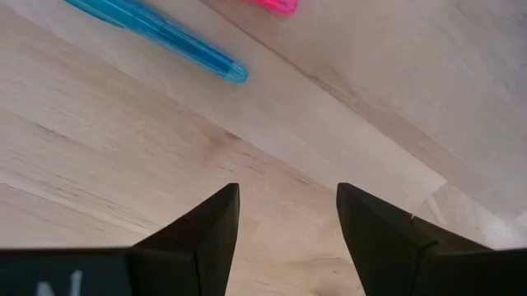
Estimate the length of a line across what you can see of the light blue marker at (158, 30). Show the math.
Physical span ≈ 1.2 cm
Opposite edges: (154, 41), (166, 16)
Span in pixels = √((166 - 154)² + (41 - 16)²) = 28 px
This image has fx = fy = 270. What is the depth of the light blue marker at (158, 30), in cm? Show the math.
Depth = focal length · physical span / span in pixels = 270 · 1.2 / 28 = 11.6 cm
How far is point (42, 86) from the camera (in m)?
0.122
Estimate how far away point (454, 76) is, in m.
0.139
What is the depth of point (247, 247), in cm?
18.9
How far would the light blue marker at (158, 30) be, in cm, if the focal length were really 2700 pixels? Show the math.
Depth = focal length · physical span / span in pixels = 2700 · 1.2 / 28 = 115.7 cm
